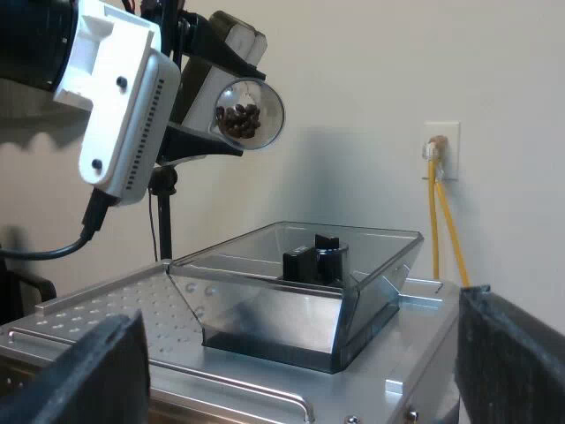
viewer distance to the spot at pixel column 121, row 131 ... 28 cm
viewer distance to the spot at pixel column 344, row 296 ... 31 cm
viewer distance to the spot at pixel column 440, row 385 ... 37 cm
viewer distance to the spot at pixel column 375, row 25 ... 118 cm
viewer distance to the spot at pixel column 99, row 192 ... 30 cm
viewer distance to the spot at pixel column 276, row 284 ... 32 cm
